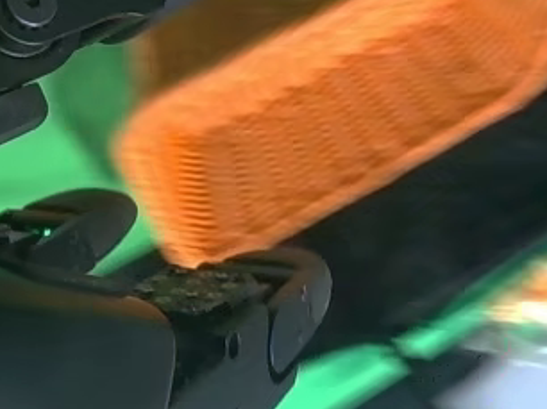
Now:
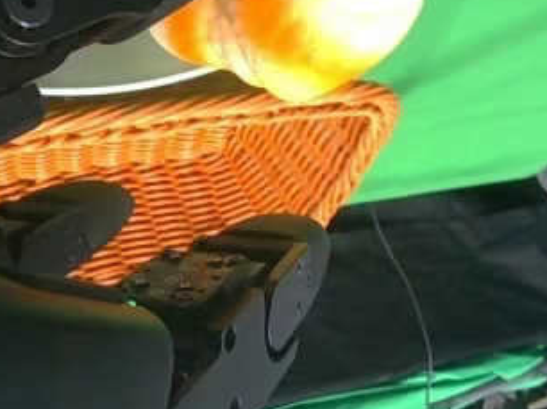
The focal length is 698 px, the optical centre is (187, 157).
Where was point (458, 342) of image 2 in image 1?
out of view
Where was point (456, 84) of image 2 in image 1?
out of view
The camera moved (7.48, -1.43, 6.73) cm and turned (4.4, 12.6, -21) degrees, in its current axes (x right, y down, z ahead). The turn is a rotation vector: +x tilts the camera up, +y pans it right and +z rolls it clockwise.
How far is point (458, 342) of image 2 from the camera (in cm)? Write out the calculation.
Match in image 1: out of view, so can't triangulate
Estimated depth ≈ 94.6 cm
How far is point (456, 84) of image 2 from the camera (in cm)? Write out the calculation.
Match in image 1: out of view, so can't triangulate
Estimated depth ≈ 47.8 cm
